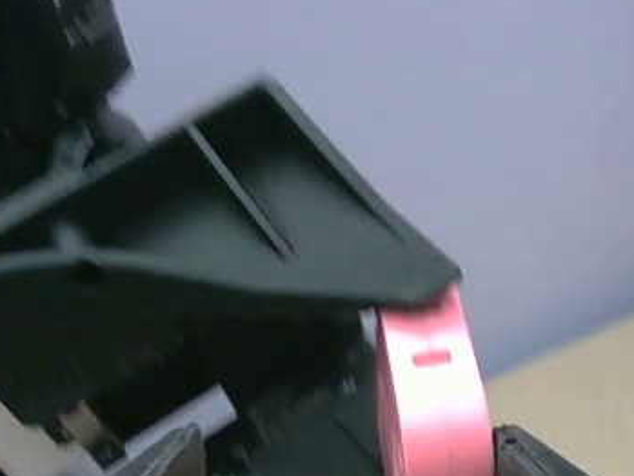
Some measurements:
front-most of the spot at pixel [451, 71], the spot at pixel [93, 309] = the spot at pixel [93, 309]
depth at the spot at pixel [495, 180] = 67 centimetres
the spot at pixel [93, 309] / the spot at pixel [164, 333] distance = 4 centimetres
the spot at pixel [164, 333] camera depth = 22 centimetres
